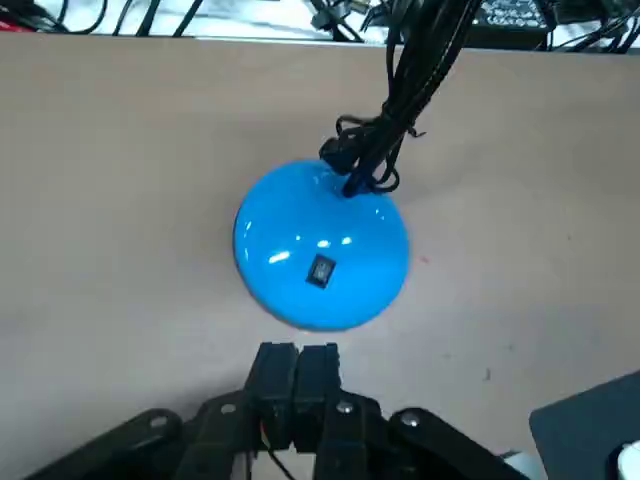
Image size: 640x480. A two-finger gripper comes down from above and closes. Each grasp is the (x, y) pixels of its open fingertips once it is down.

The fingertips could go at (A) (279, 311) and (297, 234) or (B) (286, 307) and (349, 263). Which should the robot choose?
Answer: B

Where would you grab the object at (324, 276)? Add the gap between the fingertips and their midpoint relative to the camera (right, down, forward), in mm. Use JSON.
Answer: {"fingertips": [[291, 267], [338, 287]], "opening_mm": 37, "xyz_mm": [-6, 24, 281]}

